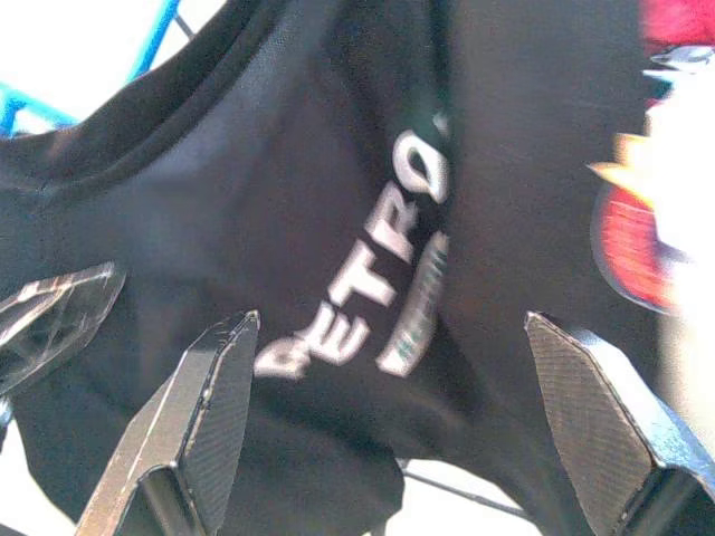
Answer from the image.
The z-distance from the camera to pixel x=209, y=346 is 9 cm.
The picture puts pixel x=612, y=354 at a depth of 8 cm.
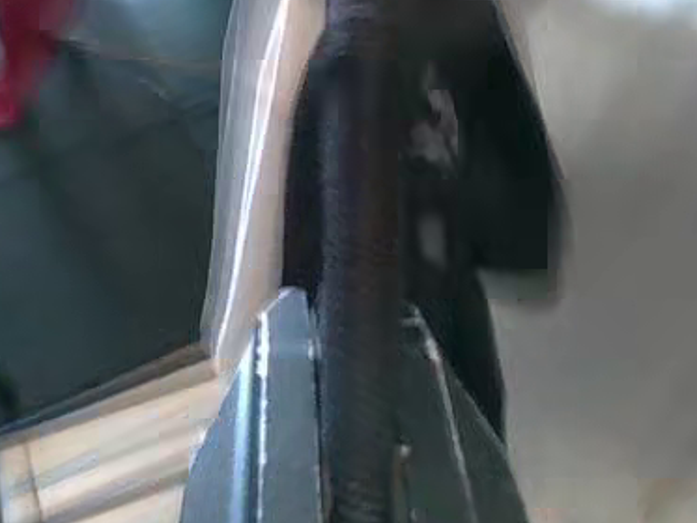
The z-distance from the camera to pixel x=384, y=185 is 9 cm.
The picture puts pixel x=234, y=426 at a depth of 8 cm.
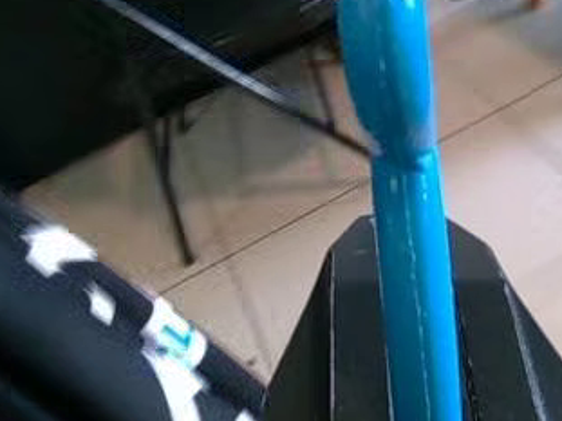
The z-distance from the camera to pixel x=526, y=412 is 7 cm.
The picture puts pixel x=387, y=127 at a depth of 6 cm.
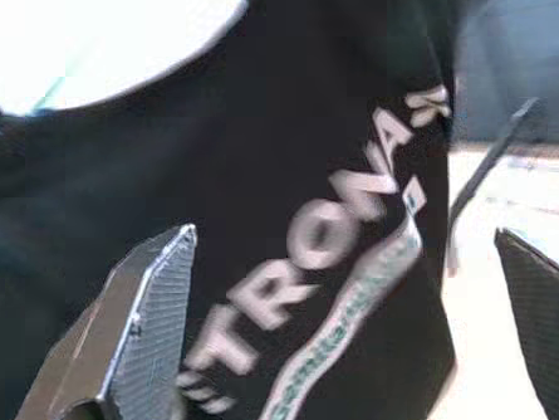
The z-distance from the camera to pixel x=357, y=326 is 41 cm.
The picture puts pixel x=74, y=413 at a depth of 7 cm.
